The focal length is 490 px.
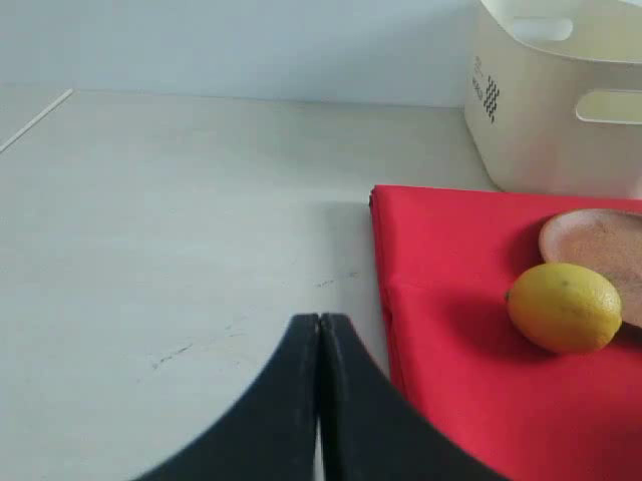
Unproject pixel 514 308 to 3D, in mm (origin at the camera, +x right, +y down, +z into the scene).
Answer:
(123, 57, 314)

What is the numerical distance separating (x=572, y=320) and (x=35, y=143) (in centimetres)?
55.5

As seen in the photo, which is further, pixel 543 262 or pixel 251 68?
pixel 251 68

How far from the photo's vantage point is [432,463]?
0.062m

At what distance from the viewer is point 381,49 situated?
24.77 inches

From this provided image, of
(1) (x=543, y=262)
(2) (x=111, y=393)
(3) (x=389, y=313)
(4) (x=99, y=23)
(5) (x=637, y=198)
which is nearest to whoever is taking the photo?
(2) (x=111, y=393)

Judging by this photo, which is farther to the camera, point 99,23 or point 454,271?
point 99,23

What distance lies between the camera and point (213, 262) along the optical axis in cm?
40.5

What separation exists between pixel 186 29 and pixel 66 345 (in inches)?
17.18

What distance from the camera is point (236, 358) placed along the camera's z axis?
329mm

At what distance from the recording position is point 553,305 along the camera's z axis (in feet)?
0.972

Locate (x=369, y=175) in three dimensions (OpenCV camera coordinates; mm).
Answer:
(54, -45, 522)

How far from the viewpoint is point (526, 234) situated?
407mm

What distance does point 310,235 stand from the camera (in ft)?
1.432

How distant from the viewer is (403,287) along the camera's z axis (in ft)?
1.149

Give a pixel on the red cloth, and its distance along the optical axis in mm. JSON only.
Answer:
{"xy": [451, 402], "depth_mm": 279}

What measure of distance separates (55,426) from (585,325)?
311 mm

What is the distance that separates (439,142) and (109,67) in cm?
44.2
